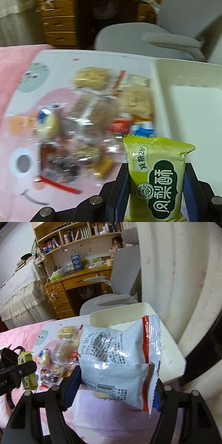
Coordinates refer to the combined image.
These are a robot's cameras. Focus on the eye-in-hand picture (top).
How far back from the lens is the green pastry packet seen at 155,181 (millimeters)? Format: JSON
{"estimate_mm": 105}

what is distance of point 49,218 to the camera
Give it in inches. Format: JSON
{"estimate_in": 2.7}

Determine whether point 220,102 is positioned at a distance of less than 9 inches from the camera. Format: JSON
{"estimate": false}

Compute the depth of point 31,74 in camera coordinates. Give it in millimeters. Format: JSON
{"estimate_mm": 479}

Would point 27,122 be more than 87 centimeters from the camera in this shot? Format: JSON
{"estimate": false}

